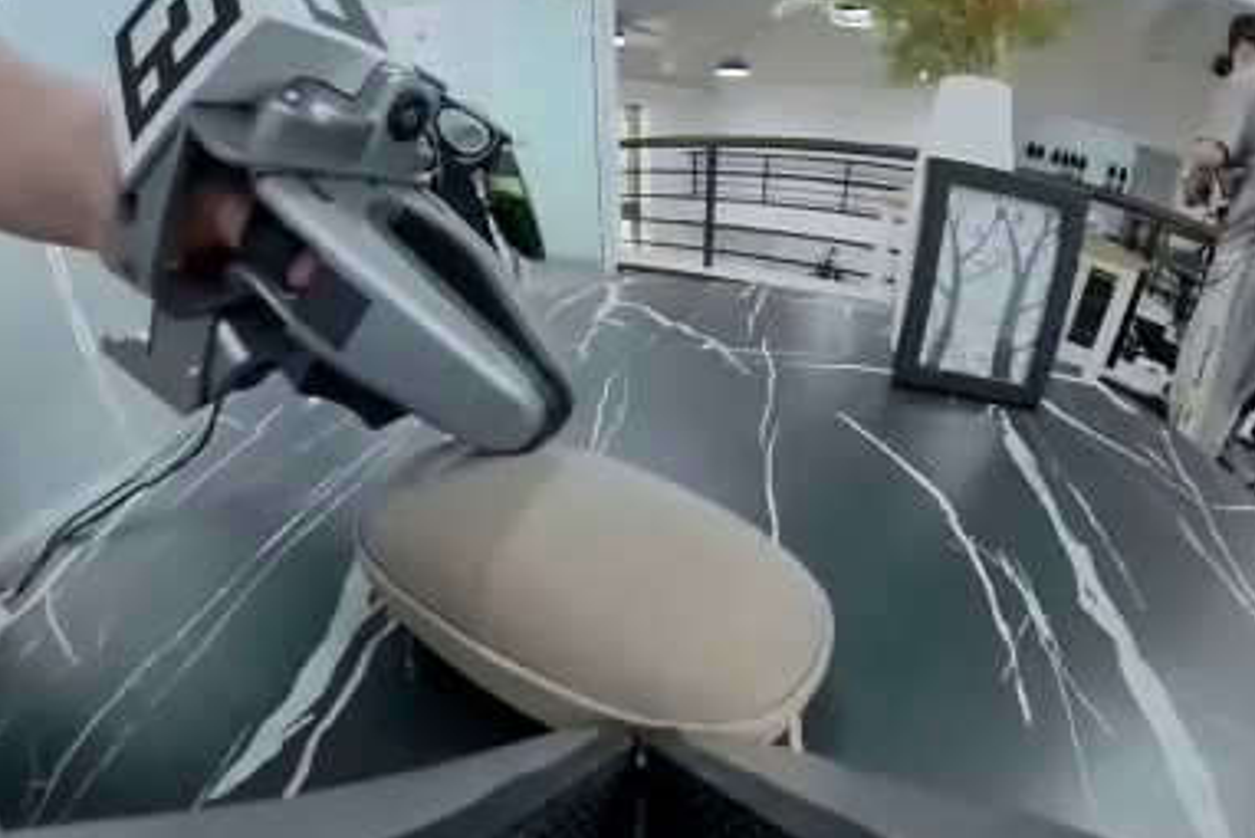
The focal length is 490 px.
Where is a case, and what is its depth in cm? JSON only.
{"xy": [586, 593], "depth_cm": 12.6}
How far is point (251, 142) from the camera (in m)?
0.091
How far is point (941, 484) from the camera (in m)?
0.235
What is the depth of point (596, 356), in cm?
37.0
